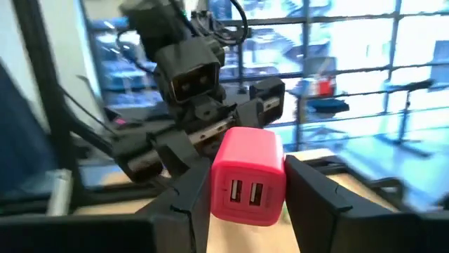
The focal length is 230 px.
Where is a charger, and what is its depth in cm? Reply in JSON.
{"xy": [247, 171], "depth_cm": 8.7}
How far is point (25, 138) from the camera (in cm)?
244.0
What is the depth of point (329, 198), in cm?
6.6
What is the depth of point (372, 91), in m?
2.352
